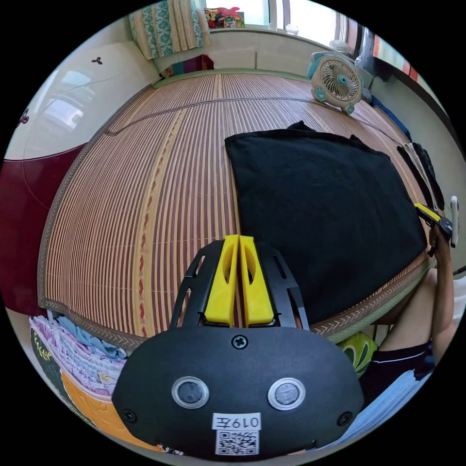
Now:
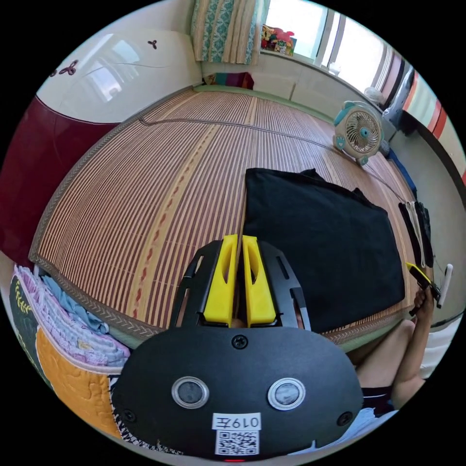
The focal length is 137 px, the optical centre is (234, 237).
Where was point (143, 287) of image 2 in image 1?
[144, 301]
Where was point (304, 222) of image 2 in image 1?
[307, 179]
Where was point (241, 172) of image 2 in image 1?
[220, 144]
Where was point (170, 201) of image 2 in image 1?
[149, 199]
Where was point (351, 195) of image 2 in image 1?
[349, 142]
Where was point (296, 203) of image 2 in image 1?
[292, 160]
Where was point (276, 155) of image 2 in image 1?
[255, 118]
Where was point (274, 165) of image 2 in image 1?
[256, 127]
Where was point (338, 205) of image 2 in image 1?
[338, 155]
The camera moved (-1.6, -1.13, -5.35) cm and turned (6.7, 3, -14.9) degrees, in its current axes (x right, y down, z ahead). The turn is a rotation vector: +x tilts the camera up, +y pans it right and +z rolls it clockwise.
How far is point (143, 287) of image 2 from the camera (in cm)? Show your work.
Same point in image 1: (144, 301)
Lens distortion: too large to triangulate
Depth by eye: about 23.5 cm
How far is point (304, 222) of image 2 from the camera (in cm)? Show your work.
Same point in image 1: (307, 179)
Lens distortion: too large to triangulate
Depth by eye: about 32.0 cm
